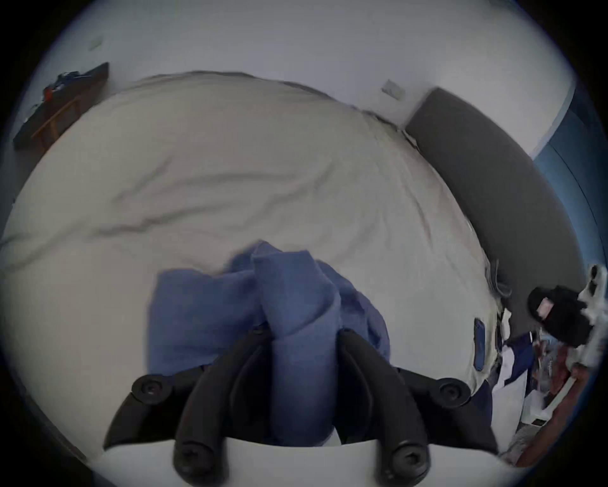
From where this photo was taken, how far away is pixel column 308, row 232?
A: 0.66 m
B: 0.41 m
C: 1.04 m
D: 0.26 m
D: 0.26 m
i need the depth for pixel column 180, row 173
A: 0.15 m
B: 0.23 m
B: 0.23 m
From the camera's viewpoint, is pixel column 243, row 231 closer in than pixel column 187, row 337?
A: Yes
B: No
B: No
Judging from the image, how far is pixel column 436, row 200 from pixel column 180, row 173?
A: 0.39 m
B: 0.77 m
B: 0.77 m
